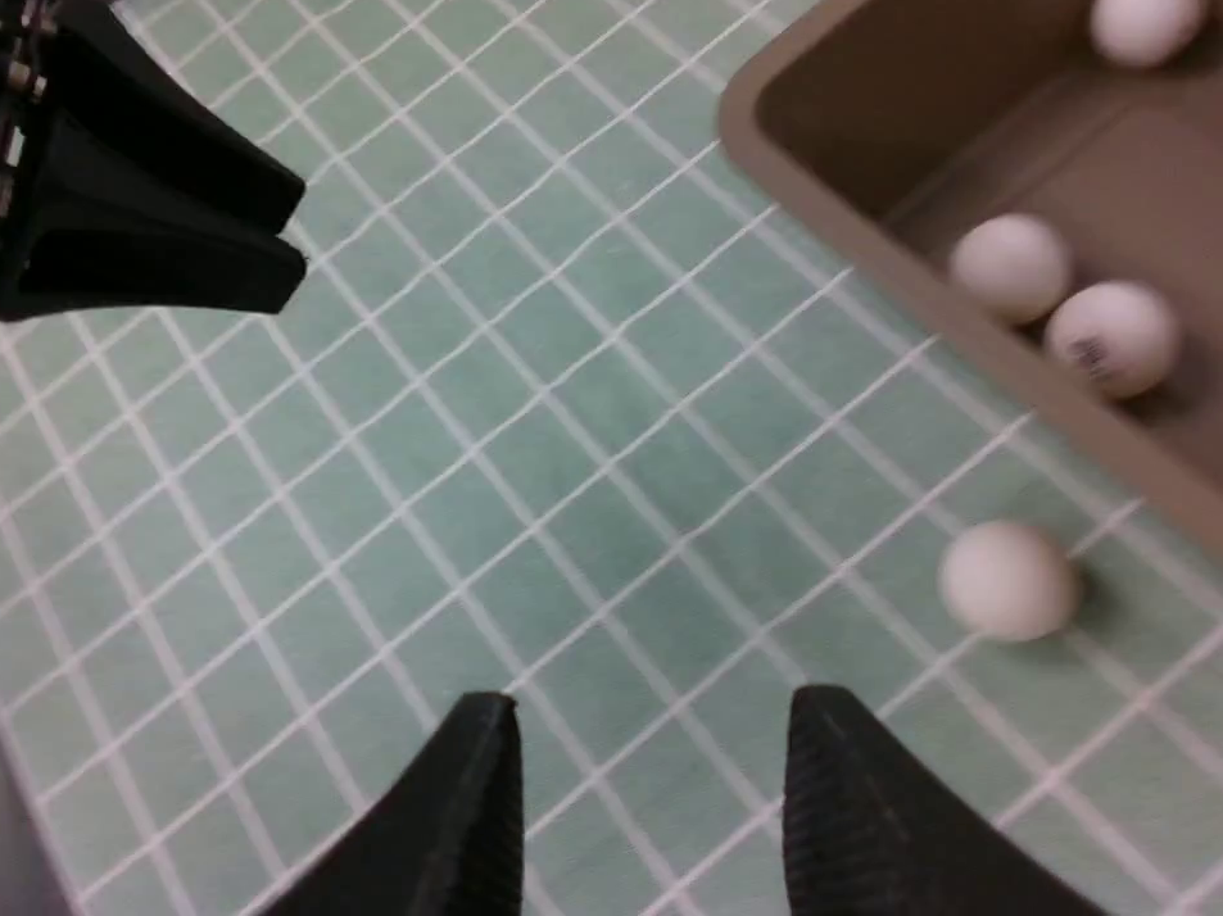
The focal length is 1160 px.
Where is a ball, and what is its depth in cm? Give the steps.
Position in the image: (1011, 593)
Edges: (991, 636), (1028, 527)
Span in pixels = sqrt((1028 - 991)^2 + (636 - 527)^2) = 115 px
Real span ≈ 3.8 cm
Distance = focal length * real span / span in pixels = 1160 * 3.8 / 115 = 38.3 cm
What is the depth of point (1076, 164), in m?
0.480
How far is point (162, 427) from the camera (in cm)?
55.1
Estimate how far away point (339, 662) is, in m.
0.470
